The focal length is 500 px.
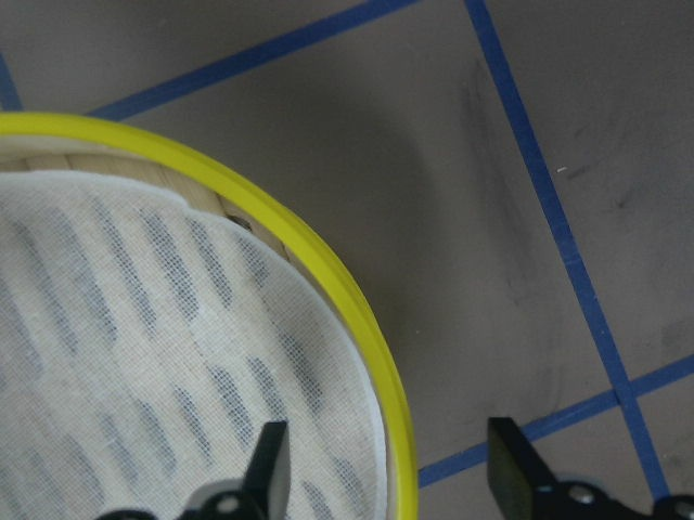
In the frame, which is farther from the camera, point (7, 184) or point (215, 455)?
point (215, 455)

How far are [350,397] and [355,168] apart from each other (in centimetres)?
12.8

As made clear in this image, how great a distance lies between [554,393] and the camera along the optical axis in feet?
0.882

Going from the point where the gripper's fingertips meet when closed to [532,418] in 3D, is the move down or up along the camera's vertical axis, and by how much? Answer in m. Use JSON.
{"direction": "down", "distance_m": 0.027}

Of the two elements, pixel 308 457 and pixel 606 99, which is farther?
pixel 606 99

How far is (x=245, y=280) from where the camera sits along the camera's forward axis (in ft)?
0.555

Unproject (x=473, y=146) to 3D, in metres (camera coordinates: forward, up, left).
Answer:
(0.263, 0.058, -0.063)

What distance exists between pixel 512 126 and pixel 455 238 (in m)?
0.066

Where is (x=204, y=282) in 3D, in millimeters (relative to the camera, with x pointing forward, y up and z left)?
(171, -9, 51)

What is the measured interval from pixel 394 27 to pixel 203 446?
0.218 meters

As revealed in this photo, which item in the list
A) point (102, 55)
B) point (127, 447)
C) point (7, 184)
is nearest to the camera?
point (7, 184)

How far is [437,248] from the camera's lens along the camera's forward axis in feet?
0.867

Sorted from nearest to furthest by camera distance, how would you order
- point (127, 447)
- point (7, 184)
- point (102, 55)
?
point (7, 184), point (127, 447), point (102, 55)

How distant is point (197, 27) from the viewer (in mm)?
256

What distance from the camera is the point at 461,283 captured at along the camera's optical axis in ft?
0.871

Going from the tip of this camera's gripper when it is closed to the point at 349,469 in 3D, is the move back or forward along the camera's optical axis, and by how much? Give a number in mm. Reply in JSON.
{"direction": "forward", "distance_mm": 22}

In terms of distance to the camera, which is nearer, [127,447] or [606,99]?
[127,447]

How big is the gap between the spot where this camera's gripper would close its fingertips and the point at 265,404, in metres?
0.051

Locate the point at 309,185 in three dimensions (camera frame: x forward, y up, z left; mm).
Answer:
(261, 37, 23)

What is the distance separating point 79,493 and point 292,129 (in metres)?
0.184

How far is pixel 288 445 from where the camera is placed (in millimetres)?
146

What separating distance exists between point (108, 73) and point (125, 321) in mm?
150

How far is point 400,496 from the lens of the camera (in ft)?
0.484

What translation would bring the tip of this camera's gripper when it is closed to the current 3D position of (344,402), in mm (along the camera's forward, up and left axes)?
(20, 8, 14)

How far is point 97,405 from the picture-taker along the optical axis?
0.176m

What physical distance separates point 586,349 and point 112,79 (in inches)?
11.24

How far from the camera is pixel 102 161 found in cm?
16.0
